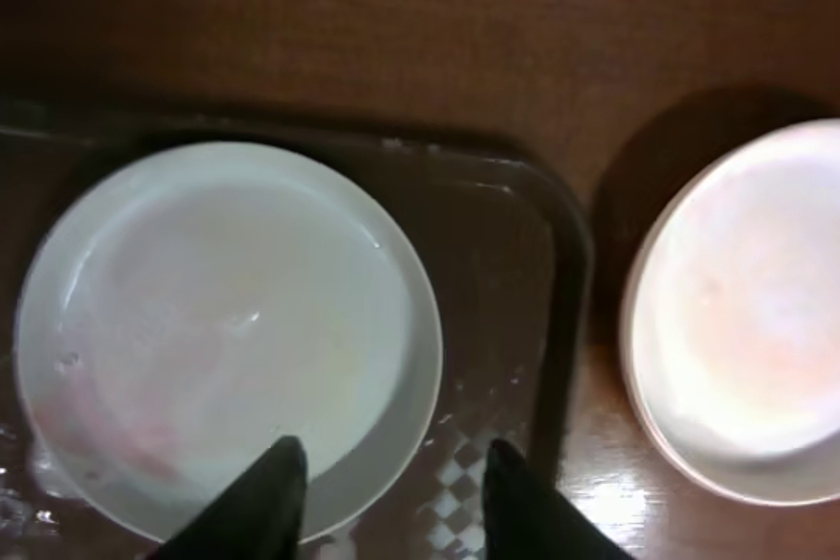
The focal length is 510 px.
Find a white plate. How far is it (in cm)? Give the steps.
Position in the image: (777, 296)
Opposite edges: (756, 139), (756, 503)
Span in the image = 503 - 139 = 364 px
Physical span: about 18.1 cm
Distance = focal length * physical span / span in the image = 510 * 18.1 / 364 = 25.4 cm
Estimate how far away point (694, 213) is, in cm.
24.8
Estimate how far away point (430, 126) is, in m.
0.250
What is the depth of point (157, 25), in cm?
23.7
